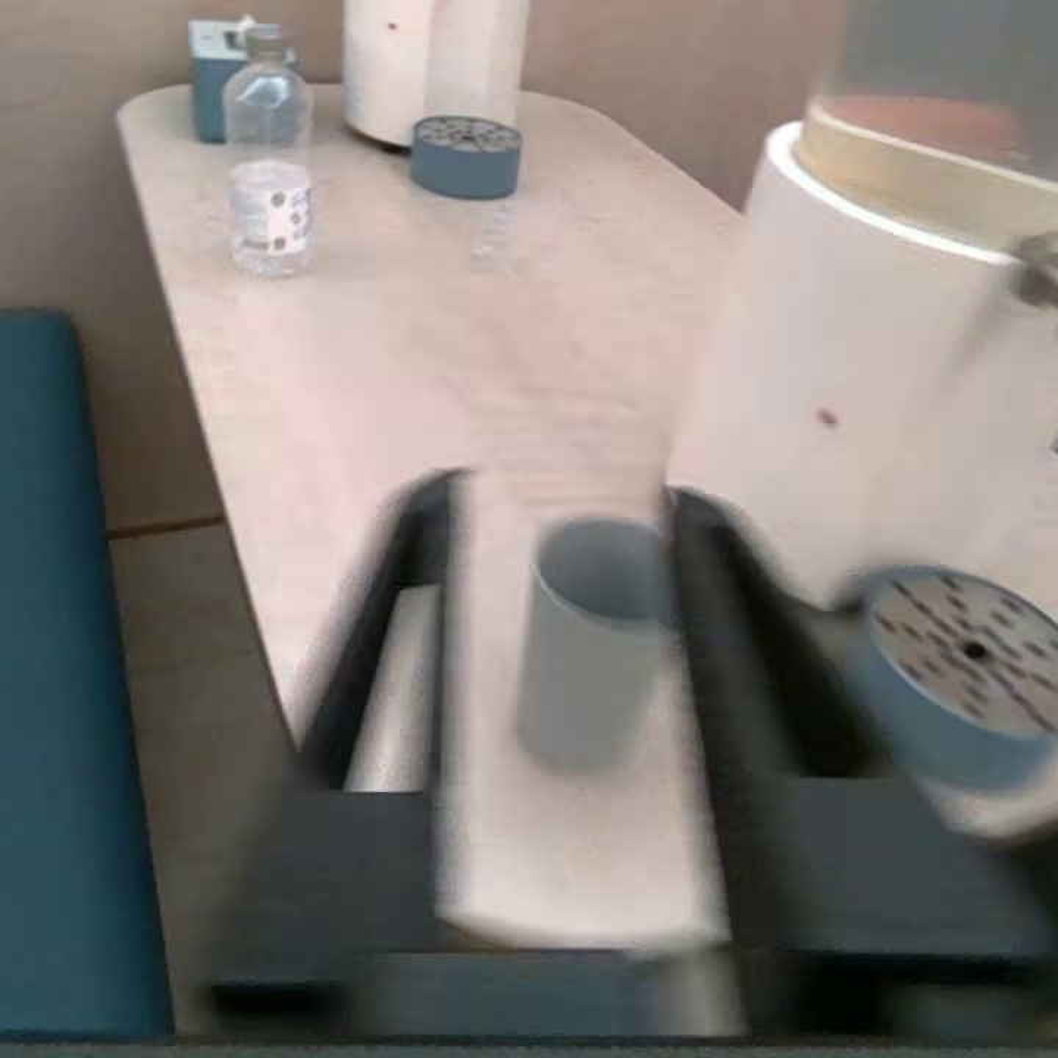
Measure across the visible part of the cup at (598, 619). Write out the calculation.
Real size ≈ 12.3 cm
Opposite edges: (581, 770), (610, 519)
Size in the image = √((610 - 581)² + (770 - 519)²) = 253 px
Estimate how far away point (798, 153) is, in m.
0.485
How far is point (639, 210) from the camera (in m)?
1.061
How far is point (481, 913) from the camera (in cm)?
40.4
